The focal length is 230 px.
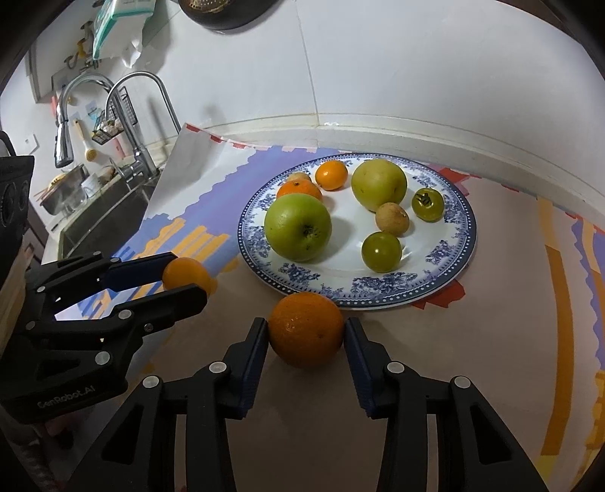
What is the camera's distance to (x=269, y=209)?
0.165 meters

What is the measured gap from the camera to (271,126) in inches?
13.26

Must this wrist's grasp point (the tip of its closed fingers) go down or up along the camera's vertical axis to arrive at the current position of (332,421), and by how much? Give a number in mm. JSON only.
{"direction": "down", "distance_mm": 49}

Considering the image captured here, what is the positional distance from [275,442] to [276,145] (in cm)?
37.9

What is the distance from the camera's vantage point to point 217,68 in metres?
0.283

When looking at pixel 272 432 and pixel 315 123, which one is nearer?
pixel 272 432

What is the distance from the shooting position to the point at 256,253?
0.594 ft

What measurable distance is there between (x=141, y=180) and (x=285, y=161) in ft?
1.582

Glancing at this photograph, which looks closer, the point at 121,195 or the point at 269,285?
the point at 269,285

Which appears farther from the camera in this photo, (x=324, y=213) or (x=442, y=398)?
(x=324, y=213)

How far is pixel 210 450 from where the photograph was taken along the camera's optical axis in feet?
0.132

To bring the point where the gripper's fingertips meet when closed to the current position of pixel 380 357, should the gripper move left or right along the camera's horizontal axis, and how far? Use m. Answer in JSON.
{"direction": "right", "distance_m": 0.028}

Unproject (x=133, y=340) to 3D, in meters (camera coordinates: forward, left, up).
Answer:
(0.076, 0.074, -0.034)

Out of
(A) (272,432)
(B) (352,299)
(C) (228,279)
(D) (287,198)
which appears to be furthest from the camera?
(C) (228,279)

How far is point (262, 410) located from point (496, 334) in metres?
0.154

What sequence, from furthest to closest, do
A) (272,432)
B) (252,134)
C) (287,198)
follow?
(252,134), (287,198), (272,432)

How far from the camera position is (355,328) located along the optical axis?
4.05 inches

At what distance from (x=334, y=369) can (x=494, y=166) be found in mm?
271

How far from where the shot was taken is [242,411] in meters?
0.063

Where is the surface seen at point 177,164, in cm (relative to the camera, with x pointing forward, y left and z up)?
(33.2, 22.0, 16.5)

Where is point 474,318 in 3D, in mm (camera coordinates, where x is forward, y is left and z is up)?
(122, -112, -38)

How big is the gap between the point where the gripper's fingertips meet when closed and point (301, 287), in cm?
2.9

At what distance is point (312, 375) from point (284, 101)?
0.353 meters

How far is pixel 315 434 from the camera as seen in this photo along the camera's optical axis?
9.8 cm

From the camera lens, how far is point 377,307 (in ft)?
0.426

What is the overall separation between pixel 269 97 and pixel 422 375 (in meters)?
0.390

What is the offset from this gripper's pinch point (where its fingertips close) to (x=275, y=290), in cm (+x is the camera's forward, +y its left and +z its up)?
(3.8, 2.3, 1.4)
